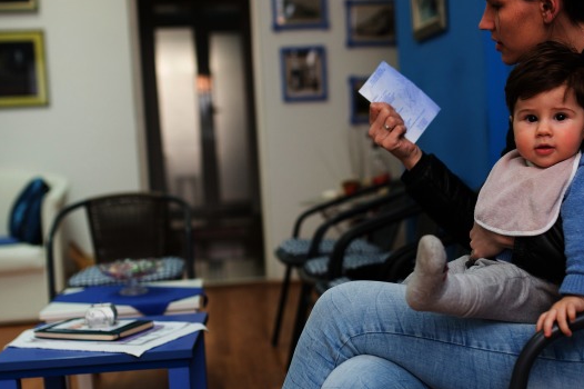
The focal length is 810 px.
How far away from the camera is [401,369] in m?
1.34

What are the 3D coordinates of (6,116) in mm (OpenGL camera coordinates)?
(-1927, 526, -5564)

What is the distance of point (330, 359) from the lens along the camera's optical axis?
4.50ft

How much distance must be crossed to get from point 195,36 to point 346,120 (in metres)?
3.31

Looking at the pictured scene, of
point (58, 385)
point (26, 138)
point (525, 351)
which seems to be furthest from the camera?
point (26, 138)

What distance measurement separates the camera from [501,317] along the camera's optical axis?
1.31m

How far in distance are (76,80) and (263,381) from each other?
3.14 m

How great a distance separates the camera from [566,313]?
117 cm

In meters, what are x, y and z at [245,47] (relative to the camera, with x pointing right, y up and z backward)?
(-0.48, 1.55, -8.62)

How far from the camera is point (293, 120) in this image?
577cm

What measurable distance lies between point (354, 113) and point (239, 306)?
1.71 m

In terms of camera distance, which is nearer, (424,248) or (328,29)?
(424,248)

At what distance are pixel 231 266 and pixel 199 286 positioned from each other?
3655 mm

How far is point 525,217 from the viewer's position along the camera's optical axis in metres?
1.34

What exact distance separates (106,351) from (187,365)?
17 centimetres

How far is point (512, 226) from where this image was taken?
53.6 inches

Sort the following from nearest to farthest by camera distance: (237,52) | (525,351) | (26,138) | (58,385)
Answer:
1. (525,351)
2. (58,385)
3. (26,138)
4. (237,52)

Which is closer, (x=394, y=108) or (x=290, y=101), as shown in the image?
(x=394, y=108)

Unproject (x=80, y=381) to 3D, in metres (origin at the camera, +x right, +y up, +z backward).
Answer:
(-0.65, -0.58, -2.51)

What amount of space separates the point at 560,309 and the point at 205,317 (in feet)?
3.76

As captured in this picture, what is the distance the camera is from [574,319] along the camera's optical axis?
3.80 ft

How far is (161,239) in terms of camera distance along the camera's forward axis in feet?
12.7

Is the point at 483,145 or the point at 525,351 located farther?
the point at 483,145
